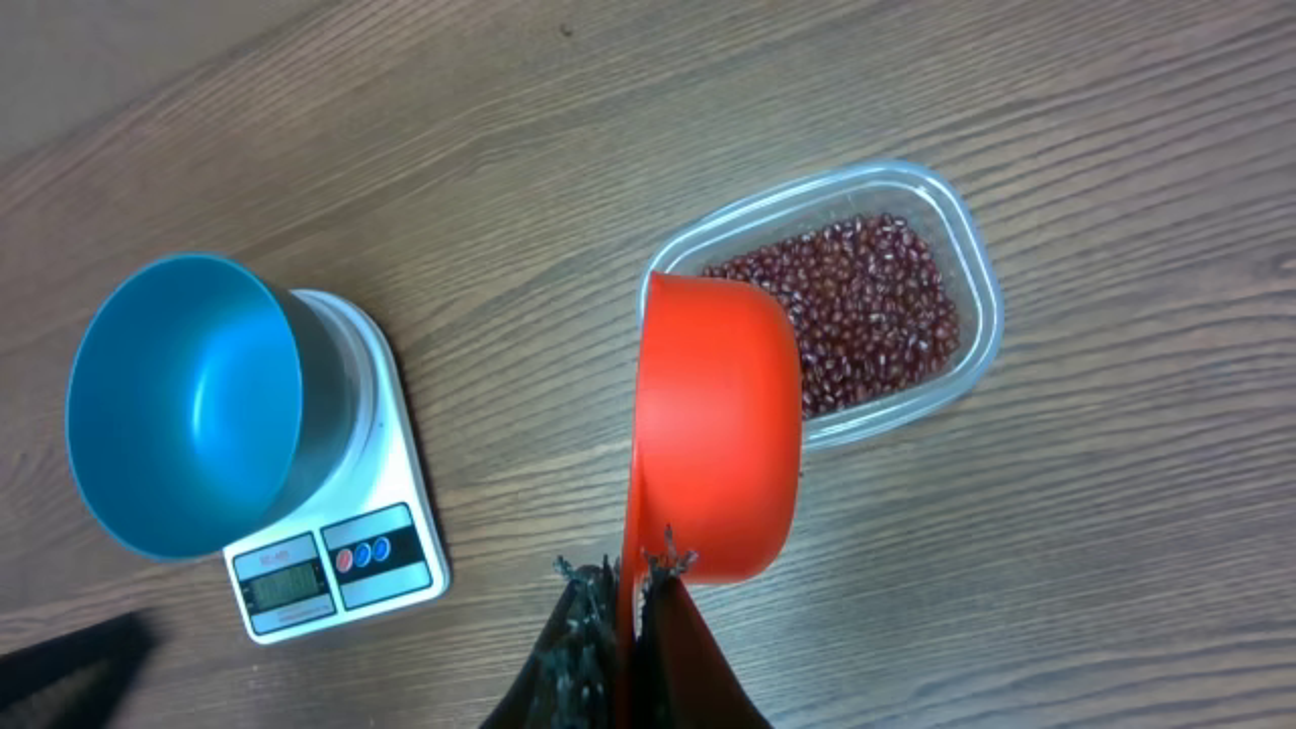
- What distance separates the blue bowl @ <209, 387> from the camera?
- It's 16.7 inches away.
- is the blue bowl @ <209, 387> thinner than 4 inches across
Write 1 for yes and 0 for no.
- 0
- Give me the direct distance from the blue bowl @ <209, 387> to the white scale @ <345, 563>.
- Roughly 5.7 inches.
